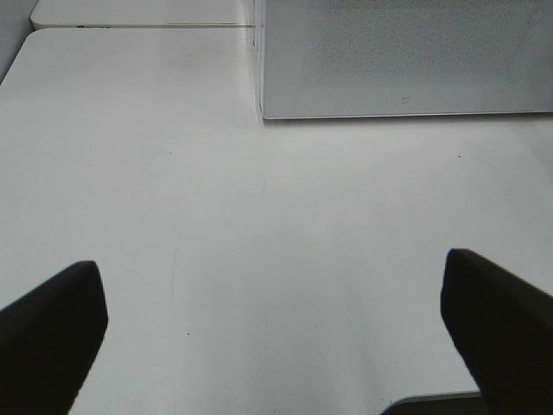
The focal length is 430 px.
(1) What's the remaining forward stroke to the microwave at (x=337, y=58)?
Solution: 389 millimeters
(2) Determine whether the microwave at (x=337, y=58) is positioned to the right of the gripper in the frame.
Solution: Yes
